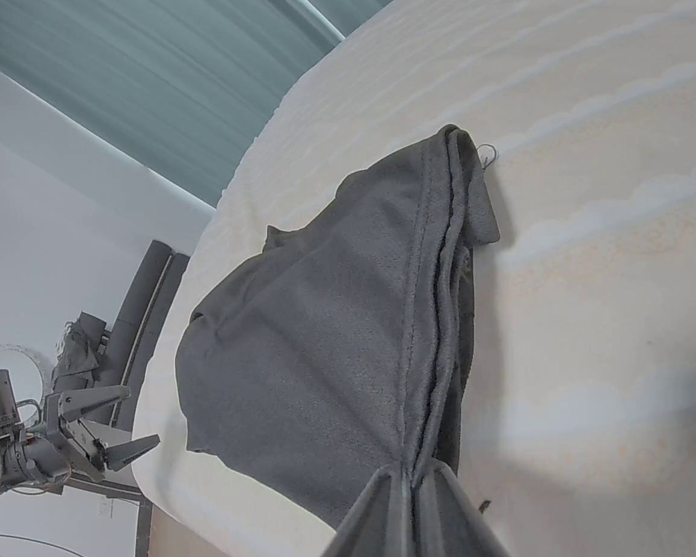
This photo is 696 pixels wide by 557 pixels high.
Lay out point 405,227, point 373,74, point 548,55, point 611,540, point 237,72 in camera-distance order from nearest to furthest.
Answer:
point 611,540
point 405,227
point 548,55
point 373,74
point 237,72

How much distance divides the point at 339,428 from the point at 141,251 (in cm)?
228.3

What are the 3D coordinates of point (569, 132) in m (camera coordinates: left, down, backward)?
(-0.115, -0.082, -0.133)

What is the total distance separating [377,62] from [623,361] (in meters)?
0.567

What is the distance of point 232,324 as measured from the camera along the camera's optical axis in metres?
0.242

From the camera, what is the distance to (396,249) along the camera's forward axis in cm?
14.8

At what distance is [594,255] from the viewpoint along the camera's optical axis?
97 mm

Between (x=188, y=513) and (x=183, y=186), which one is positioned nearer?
(x=188, y=513)

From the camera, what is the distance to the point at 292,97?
1042 millimetres

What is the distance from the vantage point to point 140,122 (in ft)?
5.825

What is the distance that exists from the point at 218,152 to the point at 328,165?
197.1 cm

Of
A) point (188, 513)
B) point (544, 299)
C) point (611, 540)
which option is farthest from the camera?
point (188, 513)

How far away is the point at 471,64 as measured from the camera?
0.243 metres

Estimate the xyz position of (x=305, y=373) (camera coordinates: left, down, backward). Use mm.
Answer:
(23, 49, -158)

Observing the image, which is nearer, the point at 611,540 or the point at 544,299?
the point at 611,540

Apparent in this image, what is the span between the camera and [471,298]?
12.6cm

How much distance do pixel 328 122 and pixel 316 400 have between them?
43.5cm

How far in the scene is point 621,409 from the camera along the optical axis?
6.7cm

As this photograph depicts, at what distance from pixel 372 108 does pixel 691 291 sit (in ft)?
1.212

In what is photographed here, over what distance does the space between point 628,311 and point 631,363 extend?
0.061 feet

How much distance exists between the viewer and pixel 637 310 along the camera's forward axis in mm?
76

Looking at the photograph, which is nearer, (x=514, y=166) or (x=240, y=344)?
(x=514, y=166)

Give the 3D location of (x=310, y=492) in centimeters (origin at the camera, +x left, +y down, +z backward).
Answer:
(2.1, 9.9, -12.9)
